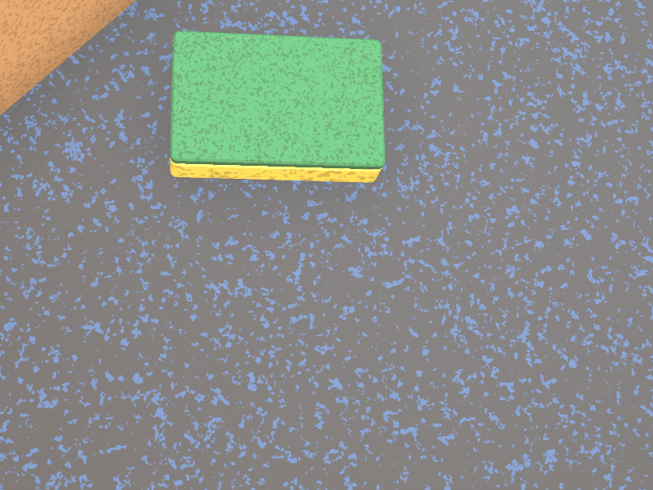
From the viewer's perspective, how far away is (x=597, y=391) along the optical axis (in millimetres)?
536

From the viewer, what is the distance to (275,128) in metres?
0.52

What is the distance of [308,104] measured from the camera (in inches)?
20.76

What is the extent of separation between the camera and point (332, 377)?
0.52 metres

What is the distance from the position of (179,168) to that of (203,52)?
2.17 inches

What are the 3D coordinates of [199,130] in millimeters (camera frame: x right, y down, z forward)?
(-58, -52, 517)

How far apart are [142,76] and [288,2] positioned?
0.271ft

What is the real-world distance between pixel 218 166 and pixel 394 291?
0.10 meters

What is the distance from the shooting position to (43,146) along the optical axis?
0.53 meters

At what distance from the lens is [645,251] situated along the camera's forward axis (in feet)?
1.83

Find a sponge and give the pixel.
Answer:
[277, 107]

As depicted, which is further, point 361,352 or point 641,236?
point 641,236

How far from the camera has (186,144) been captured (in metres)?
0.51

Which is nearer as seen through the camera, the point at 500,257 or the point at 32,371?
the point at 32,371

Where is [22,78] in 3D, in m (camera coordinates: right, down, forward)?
(-0.139, -0.076, 0.522)

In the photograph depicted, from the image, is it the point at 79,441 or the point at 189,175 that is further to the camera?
the point at 189,175

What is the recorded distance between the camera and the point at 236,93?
0.52 metres
